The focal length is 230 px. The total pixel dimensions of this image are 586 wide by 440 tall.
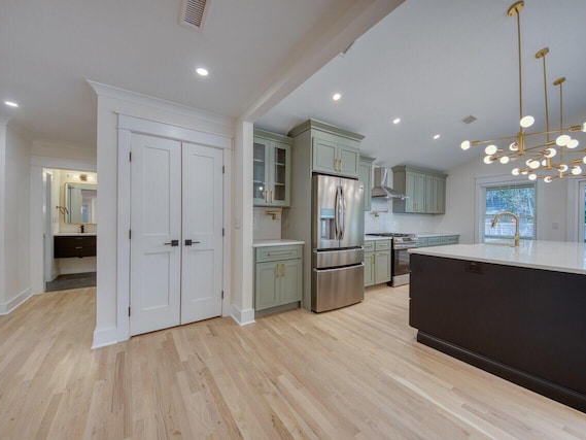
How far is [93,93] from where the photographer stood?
7.24ft

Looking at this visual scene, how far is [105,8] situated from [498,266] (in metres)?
3.27

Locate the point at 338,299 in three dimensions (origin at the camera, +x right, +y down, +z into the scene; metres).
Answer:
(0.61, 1.09, 3.23)

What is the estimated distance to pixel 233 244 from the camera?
2.94 metres

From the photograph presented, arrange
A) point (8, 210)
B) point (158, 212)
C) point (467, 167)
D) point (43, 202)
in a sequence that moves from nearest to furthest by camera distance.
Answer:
point (158, 212) → point (8, 210) → point (43, 202) → point (467, 167)

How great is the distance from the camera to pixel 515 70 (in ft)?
9.94

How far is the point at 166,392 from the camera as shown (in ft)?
5.29

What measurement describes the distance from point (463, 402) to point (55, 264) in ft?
21.2

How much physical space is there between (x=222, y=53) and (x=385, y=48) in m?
1.64

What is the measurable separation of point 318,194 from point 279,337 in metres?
1.74

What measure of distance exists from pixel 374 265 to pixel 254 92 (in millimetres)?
3256

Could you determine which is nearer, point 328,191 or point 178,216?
point 178,216

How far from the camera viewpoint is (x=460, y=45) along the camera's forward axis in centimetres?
249

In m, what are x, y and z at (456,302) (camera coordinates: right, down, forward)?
(1.48, 0.75, 2.15)

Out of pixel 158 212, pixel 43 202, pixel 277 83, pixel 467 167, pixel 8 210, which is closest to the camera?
pixel 277 83

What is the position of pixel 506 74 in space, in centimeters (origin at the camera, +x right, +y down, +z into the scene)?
(276, -188, 310)

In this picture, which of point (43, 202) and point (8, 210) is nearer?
point (8, 210)

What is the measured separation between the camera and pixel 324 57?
1.65m

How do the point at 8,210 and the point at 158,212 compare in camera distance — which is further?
the point at 8,210

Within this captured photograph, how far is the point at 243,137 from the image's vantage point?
2716mm

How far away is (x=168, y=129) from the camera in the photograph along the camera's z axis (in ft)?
8.12

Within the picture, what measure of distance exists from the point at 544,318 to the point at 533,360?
321mm

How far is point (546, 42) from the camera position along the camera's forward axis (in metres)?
2.66
